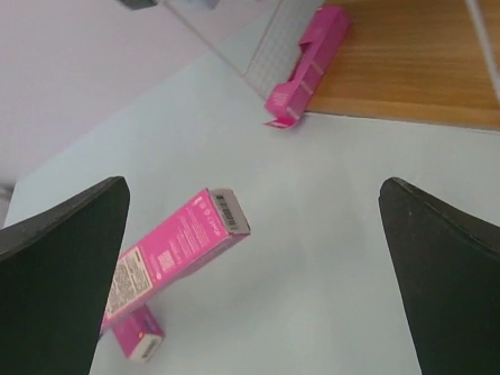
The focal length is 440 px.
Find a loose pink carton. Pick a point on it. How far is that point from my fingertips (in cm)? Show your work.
Where the fingertips would meet: at (252, 188), depth ≈ 14.9 cm
Loose pink carton: at (137, 331), depth ≈ 51.8 cm
Forward = object depth - fingertip depth = 51.8 - 14.9 = 36.9 cm
Right of the fingertips ≈ -14.0 cm
Down from the fingertips ≈ 21.2 cm
Distance = sqrt(forward^2 + right^2 + down^2) = sqrt(36.9^2 + (-14.0)^2 + 21.2^2) = 44.8 cm
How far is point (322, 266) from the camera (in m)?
0.446
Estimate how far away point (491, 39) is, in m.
0.435
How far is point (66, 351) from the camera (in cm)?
10.4
